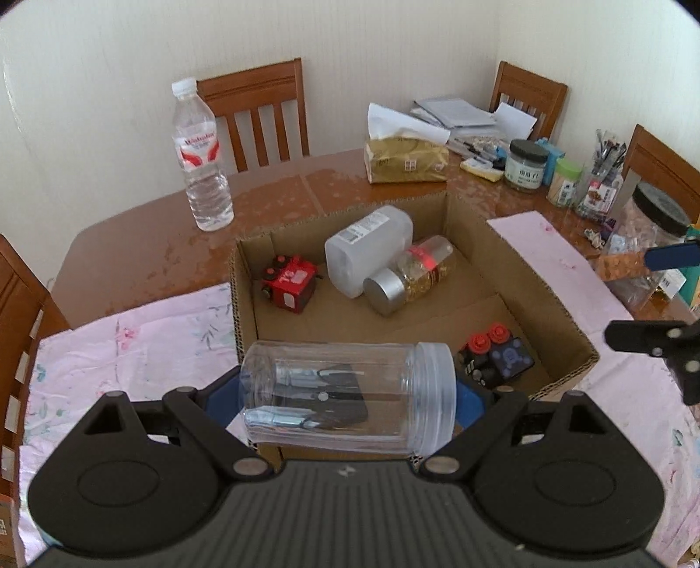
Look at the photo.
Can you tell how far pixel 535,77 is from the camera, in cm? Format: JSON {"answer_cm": 93.0}
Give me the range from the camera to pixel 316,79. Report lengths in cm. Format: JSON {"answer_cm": 101.1}
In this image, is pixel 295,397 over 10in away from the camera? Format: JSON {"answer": false}
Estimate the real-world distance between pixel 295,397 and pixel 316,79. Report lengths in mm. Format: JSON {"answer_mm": 1216}
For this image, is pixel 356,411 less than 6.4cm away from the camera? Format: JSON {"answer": false}
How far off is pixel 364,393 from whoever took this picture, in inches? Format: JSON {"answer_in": 5.1}
